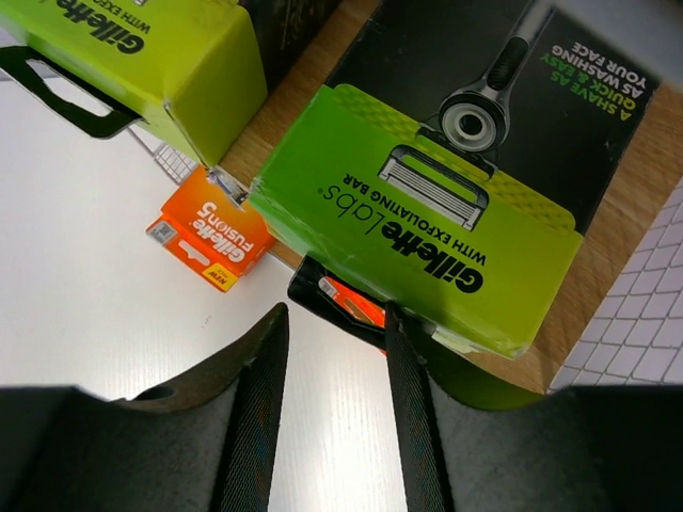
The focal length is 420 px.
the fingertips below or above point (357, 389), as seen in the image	above
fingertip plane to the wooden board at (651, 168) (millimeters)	74
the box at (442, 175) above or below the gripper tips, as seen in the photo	above
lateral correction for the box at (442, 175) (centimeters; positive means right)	+3.7
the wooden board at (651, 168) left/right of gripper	right
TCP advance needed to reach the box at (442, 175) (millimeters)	33
